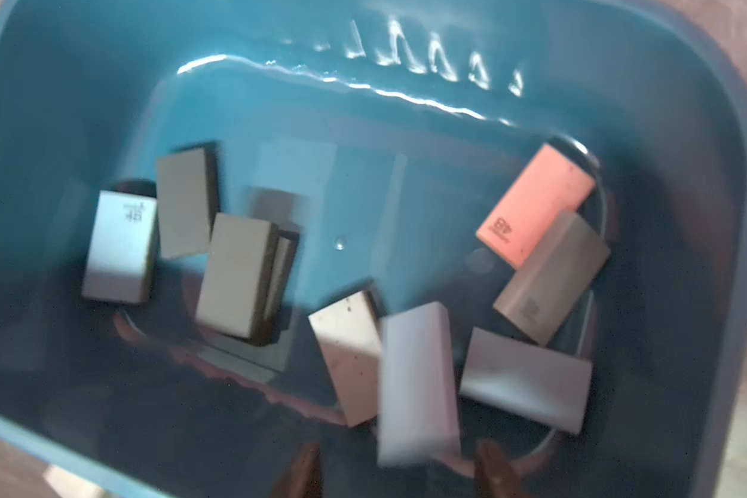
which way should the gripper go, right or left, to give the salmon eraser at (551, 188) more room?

left

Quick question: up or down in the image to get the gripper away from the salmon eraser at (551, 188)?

down

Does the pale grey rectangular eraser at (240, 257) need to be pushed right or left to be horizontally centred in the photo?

right

